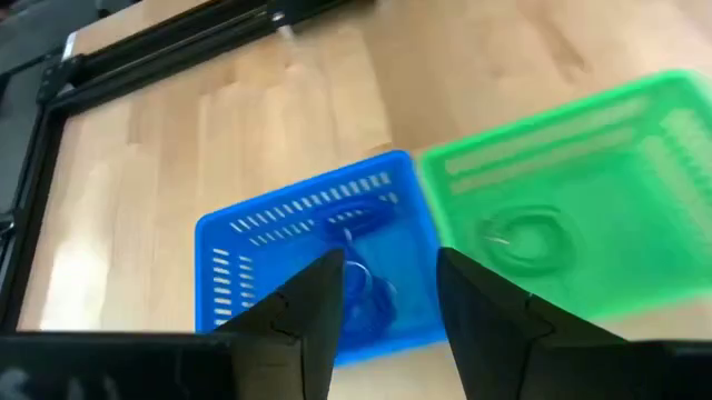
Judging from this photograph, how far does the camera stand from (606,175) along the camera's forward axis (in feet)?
0.769

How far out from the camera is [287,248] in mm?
279

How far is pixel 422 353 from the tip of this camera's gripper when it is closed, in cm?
14.3

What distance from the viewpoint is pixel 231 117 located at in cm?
36.2

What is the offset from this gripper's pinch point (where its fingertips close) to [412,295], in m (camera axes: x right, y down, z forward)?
(0.025, 0.042, 0.132)

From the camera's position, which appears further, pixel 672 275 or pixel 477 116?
pixel 477 116

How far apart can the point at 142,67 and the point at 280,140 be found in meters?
0.225

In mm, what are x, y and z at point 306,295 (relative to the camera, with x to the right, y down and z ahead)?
(-11, 19, 73)

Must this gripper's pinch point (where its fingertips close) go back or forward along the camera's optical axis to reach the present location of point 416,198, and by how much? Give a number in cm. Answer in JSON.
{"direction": "forward", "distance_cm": 9.8}

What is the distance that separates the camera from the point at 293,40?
38.1cm

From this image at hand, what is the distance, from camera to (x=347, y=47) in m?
0.354

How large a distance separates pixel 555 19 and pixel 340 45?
0.192 metres

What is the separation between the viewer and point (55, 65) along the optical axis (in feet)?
1.503

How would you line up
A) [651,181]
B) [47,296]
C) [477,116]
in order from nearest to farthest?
1. [651,181]
2. [477,116]
3. [47,296]

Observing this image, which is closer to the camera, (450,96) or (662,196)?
(662,196)

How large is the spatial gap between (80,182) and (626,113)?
49.5cm

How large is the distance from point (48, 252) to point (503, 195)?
1.411 ft

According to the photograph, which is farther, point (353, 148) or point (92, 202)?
point (92, 202)

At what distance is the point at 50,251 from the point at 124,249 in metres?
0.095

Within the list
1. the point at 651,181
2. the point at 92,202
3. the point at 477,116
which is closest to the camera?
the point at 651,181

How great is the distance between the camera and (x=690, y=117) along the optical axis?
192mm

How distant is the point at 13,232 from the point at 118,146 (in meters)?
0.127

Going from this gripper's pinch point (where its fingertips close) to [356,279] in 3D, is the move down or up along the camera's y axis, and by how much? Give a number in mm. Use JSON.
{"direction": "down", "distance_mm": 33}

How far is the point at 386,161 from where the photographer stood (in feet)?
0.738

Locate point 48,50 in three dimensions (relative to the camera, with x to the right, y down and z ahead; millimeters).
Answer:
(-1966, -970, 2257)

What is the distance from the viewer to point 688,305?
0.198 m

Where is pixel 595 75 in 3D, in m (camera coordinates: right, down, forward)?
(0.178, -0.097, 0.268)
